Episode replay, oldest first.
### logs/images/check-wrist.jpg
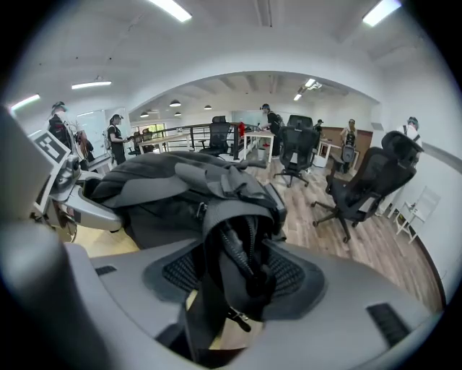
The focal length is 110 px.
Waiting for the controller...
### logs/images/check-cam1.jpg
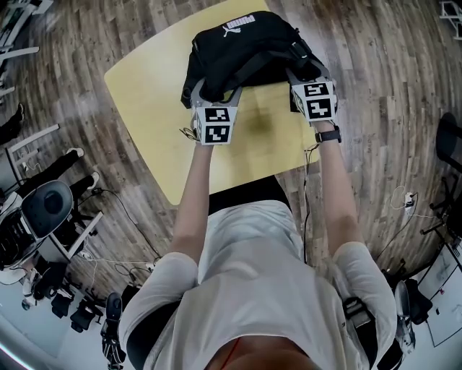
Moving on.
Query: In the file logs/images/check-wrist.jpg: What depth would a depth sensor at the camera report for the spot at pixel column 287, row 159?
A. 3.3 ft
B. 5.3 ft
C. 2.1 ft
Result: B. 5.3 ft
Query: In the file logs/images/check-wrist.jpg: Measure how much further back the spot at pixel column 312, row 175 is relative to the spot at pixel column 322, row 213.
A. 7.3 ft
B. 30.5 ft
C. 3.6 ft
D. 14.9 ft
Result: C. 3.6 ft
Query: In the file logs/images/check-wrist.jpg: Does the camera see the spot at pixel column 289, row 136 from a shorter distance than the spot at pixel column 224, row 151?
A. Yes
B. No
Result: A. Yes
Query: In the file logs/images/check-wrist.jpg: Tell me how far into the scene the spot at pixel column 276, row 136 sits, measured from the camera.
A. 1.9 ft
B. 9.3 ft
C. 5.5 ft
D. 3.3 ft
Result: B. 9.3 ft
